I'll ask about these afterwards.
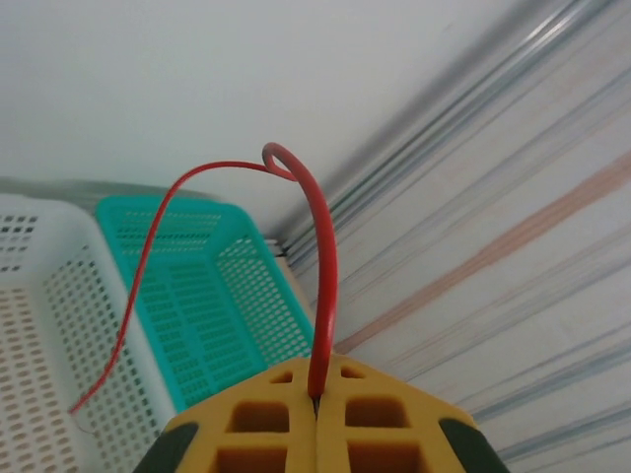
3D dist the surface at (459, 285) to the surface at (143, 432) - 22.2 inches
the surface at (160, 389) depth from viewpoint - 14.3 inches
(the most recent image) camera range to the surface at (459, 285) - 27.9 inches
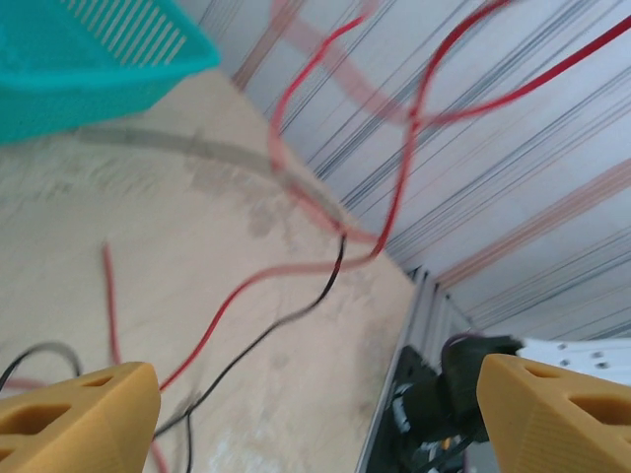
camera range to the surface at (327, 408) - 15.2 inches
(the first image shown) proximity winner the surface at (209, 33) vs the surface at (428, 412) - the surface at (428, 412)
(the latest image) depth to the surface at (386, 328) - 20.9 inches
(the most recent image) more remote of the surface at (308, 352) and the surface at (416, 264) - the surface at (416, 264)
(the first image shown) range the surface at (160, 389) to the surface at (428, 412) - 14.2 inches
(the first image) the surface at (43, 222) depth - 15.9 inches
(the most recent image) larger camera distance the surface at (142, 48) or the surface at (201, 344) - the surface at (142, 48)
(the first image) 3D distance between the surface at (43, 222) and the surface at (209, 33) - 10.6 inches
